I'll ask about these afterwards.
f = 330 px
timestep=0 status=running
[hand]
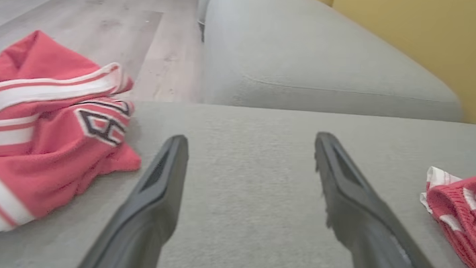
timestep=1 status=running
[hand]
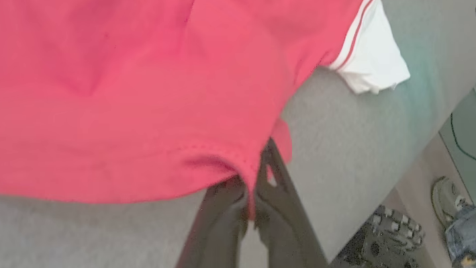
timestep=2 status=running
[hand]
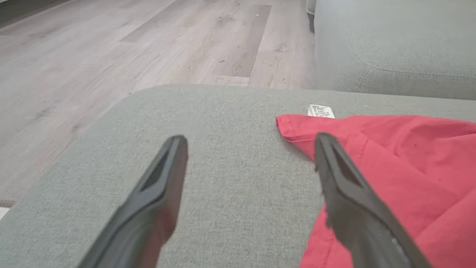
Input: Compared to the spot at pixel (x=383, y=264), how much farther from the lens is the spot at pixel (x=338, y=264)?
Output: 17.5cm.
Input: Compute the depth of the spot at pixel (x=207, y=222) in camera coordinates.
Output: 27.9cm.
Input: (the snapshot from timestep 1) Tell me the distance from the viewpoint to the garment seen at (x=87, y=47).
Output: 20.4cm.
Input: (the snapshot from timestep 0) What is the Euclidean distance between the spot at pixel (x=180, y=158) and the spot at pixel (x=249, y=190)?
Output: 20.2cm.
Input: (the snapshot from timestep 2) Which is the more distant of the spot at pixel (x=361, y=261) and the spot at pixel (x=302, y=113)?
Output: The spot at pixel (x=302, y=113).
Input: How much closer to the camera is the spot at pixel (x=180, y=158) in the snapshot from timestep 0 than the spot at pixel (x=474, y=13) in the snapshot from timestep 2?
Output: 74.7cm.
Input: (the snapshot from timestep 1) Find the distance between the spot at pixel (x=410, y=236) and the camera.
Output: 65.0cm.
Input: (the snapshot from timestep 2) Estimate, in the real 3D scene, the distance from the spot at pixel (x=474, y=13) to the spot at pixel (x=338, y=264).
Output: 93.6cm.
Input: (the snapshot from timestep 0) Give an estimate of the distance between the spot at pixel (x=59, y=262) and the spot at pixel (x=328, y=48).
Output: 71.6cm.
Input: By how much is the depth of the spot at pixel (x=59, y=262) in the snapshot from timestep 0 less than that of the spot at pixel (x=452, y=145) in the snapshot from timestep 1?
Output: 86.7cm.
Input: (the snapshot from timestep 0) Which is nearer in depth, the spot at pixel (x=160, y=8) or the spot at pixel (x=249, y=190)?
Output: The spot at pixel (x=249, y=190).
